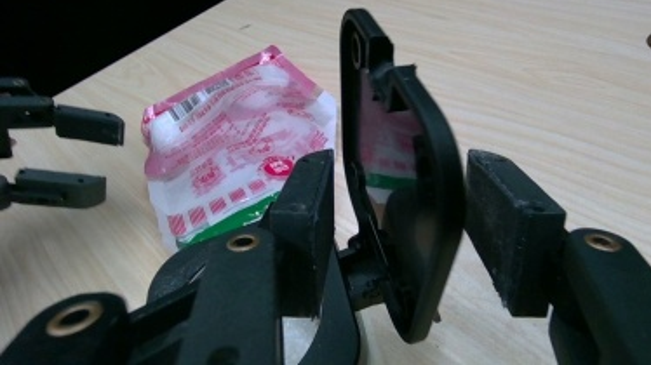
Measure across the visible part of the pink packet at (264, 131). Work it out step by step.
Real span ≈ 15.0 cm
Opposite edges: (149, 189), (332, 99)
Span in pixels = √((332 - 149)² + (189 - 99)²) = 204 px
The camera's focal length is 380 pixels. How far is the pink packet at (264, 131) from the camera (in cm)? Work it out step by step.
Distance from the camera = focal length × real span / span in pixels = 380 × 15.0 / 204 = 27.9 cm
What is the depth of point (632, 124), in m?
0.26
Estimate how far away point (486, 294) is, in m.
0.20
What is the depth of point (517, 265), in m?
0.07
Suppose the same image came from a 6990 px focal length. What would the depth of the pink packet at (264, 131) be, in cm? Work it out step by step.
Distance from the camera = focal length × real span / span in pixels = 6990 × 15.0 / 204 = 514.0 cm
